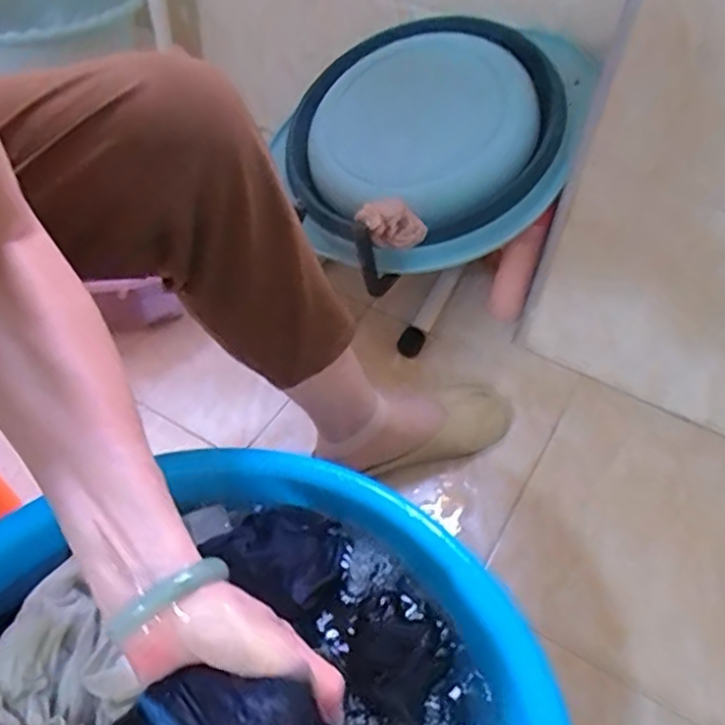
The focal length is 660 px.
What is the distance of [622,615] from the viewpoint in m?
0.66

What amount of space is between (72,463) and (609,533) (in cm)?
55.9

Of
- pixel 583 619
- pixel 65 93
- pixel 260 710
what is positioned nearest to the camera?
pixel 260 710

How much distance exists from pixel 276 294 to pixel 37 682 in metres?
0.32

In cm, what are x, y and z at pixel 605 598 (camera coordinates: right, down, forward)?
(24.7, 24.0, 67.0)

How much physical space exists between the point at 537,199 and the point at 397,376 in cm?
28.5

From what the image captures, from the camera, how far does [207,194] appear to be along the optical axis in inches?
16.98

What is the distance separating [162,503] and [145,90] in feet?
0.81

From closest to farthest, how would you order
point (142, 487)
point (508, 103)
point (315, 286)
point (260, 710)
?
1. point (260, 710)
2. point (142, 487)
3. point (315, 286)
4. point (508, 103)

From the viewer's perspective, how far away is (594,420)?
2.679 feet

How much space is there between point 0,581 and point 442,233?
0.55 meters

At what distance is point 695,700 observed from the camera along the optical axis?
0.61 metres

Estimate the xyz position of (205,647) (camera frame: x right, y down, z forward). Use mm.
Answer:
(-79, 145, 335)

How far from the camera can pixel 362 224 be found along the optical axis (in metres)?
0.72

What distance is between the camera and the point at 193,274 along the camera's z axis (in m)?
0.48

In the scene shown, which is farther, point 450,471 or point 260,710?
point 450,471

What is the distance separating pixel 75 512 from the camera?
0.35 metres

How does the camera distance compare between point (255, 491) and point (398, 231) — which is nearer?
point (255, 491)

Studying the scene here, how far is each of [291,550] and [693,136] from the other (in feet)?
1.63

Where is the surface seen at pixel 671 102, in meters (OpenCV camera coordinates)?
(0.273, -0.229, 0.583)

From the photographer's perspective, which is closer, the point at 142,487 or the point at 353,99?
the point at 142,487

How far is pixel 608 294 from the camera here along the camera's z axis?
0.74 m

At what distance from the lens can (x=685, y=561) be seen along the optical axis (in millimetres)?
664
